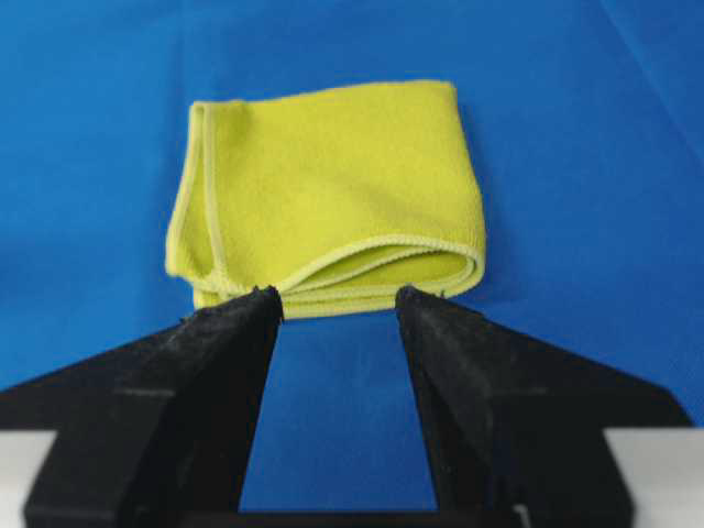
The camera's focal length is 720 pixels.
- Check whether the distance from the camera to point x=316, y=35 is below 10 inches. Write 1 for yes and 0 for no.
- 0
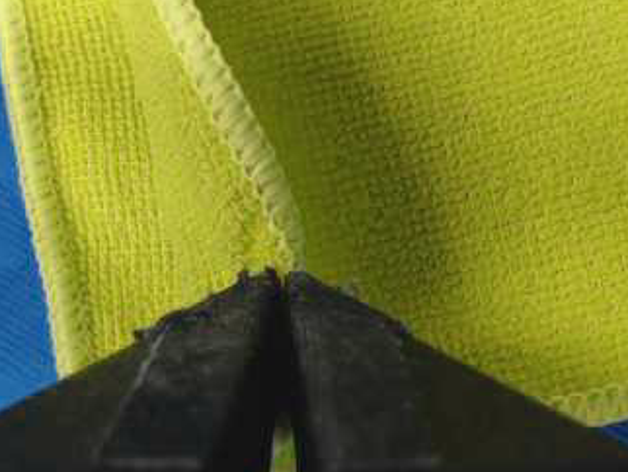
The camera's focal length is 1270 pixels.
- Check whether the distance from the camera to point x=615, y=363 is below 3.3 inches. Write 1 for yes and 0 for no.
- 0
